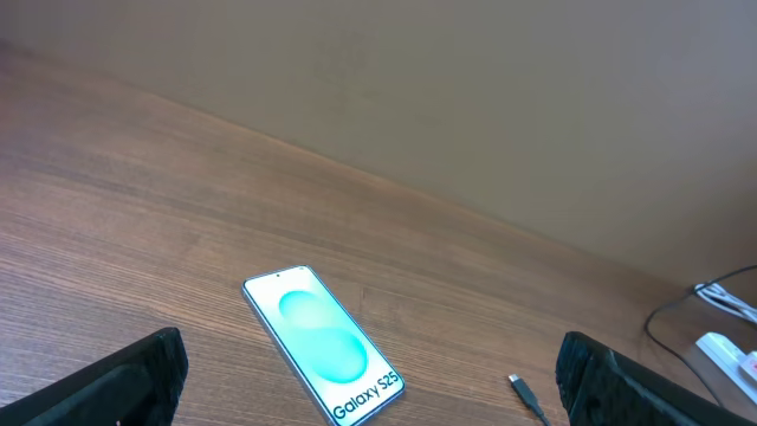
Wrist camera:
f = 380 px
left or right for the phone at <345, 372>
Left

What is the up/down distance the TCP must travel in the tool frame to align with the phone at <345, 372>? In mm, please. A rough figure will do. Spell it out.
One hundred sixty-one millimetres down

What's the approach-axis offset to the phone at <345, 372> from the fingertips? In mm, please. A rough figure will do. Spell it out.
One hundred thirty-five millimetres

